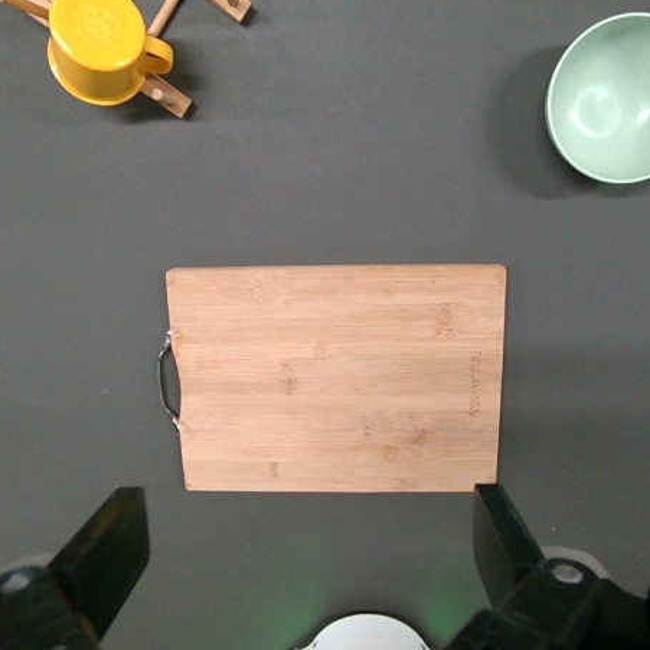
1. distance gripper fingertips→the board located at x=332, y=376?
15.8 in
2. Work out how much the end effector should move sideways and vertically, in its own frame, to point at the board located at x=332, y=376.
0.2 in left, then 1.6 in down
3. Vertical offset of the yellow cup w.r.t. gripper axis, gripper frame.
9.1 in up
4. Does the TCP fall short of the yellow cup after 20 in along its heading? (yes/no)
No
